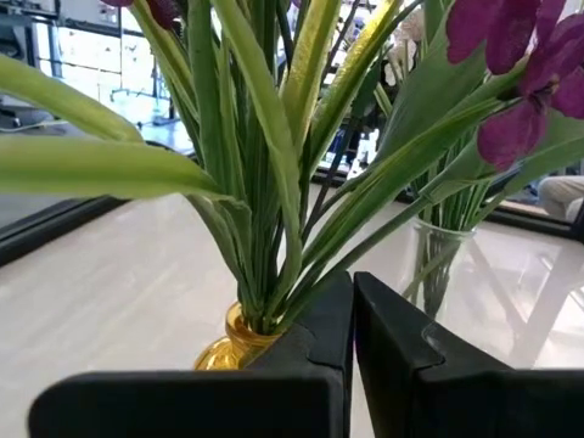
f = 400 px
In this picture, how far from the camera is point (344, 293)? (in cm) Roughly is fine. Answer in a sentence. The estimated depth of point (344, 293) from the camera is 9 cm.
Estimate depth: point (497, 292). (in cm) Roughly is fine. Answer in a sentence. Looking through the camera, point (497, 292) is about 47 cm away.
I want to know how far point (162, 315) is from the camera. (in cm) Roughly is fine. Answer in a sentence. The z-distance from the camera to point (162, 315) is 36 cm.
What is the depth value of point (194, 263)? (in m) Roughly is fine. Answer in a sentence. From where the picture was taken, point (194, 263) is about 0.44 m away.
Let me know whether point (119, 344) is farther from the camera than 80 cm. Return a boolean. False
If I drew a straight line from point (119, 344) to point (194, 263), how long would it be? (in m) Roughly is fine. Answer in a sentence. From point (119, 344) to point (194, 263) it is 0.14 m.
